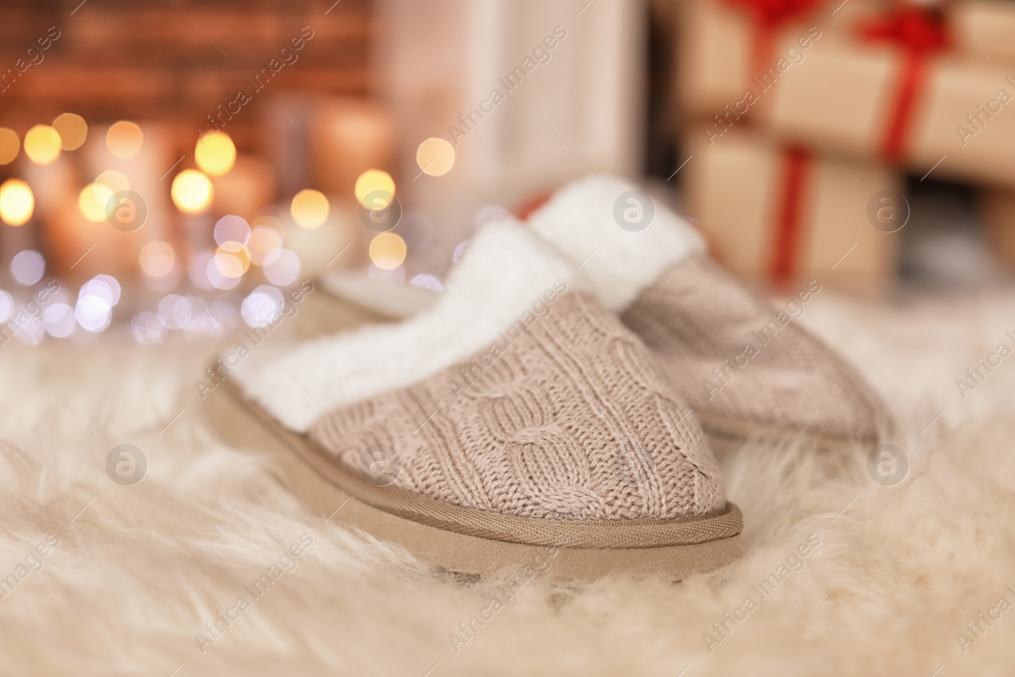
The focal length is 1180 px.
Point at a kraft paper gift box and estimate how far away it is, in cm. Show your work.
Position in the image: (790, 213)
Edge pixels: (684, 170), (896, 256)
Size in the image = √((896 − 684)² + (256 − 170)²) = 229 px
Real size ≈ 17.9 cm
Distance from the camera = focal length × real size ÷ size in the image = 1180 × 17.9 ÷ 229 = 92.2 cm
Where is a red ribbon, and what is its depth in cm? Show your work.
Position in the image: (790, 214)
Edge pixels: (781, 283), (798, 146)
Size in the image = √((798 − 781)² + (283 − 146)²) = 138 px
Real size ≈ 10.8 cm
Distance from the camera = focal length × real size ÷ size in the image = 1180 × 10.8 ÷ 138 = 92.3 cm
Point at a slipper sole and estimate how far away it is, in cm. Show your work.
Position in the image: (500, 531)
Edge pixels: (221, 429), (728, 563)
Size in the image = √((728 − 221)² + (563 − 429)²) = 524 px
Real size ≈ 16.0 cm
Distance from the camera = focal length × real size ÷ size in the image = 1180 × 16.0 ÷ 524 = 36.0 cm
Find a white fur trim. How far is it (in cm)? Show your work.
Position in the image: (410, 341)
Edge pixels: (261, 405), (559, 256)
Size in the image = √((559 − 261)² + (405 − 256)²) = 333 px
Real size ≈ 12.4 cm
Distance from the camera = focal length × real size ÷ size in the image = 1180 × 12.4 ÷ 333 = 43.9 cm
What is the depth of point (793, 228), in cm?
92.9
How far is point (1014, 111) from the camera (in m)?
0.800
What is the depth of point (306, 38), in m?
1.093
